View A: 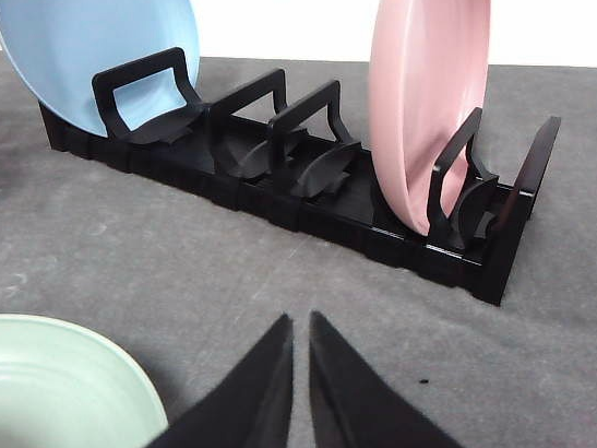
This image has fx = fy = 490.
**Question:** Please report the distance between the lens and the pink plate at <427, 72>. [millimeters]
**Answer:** 350 millimetres or so.

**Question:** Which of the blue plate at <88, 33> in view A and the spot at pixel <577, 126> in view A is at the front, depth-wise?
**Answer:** The blue plate at <88, 33> in view A is nearer.

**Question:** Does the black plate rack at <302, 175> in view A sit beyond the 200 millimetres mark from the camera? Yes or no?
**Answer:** yes

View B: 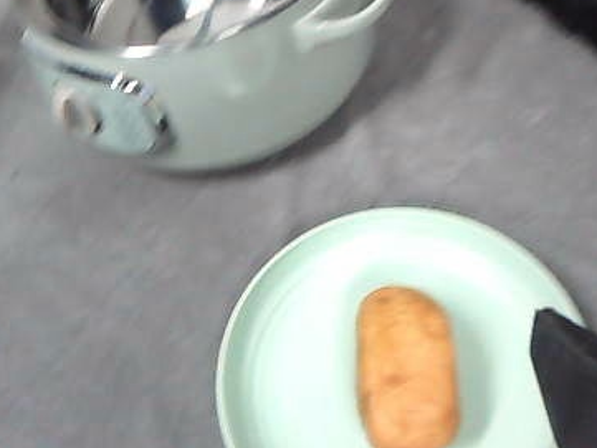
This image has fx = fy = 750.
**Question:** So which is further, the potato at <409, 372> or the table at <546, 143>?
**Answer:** The table lies farther out.

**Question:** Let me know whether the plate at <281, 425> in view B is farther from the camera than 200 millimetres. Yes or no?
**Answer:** yes

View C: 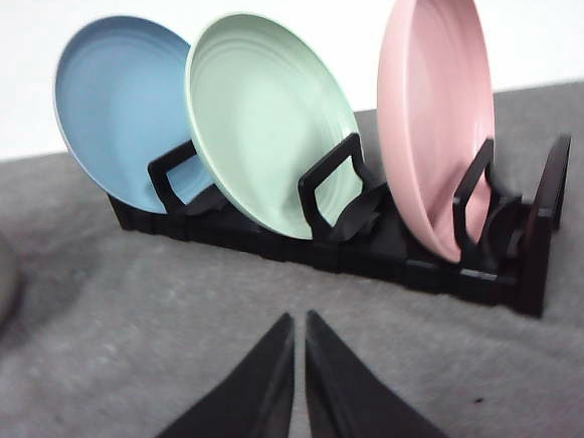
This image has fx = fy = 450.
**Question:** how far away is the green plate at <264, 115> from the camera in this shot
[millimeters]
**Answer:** Depth: 407 millimetres.

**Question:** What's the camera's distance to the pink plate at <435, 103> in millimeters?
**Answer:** It's about 354 millimetres away.

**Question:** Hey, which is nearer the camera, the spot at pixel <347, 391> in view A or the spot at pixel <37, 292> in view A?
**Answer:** Going with the spot at pixel <347, 391> in view A.

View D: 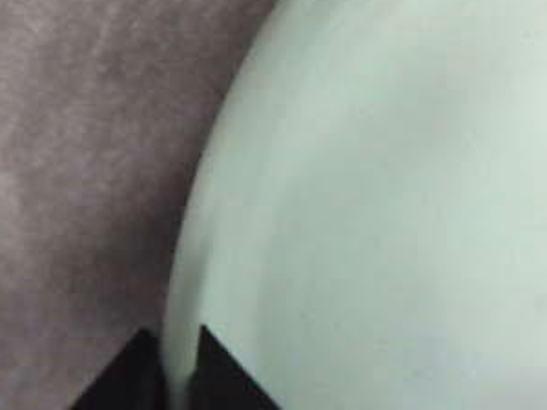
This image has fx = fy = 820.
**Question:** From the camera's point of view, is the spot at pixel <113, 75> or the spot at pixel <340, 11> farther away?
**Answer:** The spot at pixel <113, 75> is deeper.

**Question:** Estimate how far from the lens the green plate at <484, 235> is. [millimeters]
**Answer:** I'd say 168 millimetres.

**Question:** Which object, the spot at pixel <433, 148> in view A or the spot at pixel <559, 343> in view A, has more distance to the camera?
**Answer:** The spot at pixel <433, 148> in view A.

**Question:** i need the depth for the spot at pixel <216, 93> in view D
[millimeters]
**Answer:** Looks like 185 millimetres.

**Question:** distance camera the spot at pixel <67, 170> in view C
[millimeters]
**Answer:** That's 686 millimetres.

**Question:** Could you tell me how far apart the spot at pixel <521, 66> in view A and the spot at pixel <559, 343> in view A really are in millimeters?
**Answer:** Estimated: 520 millimetres.

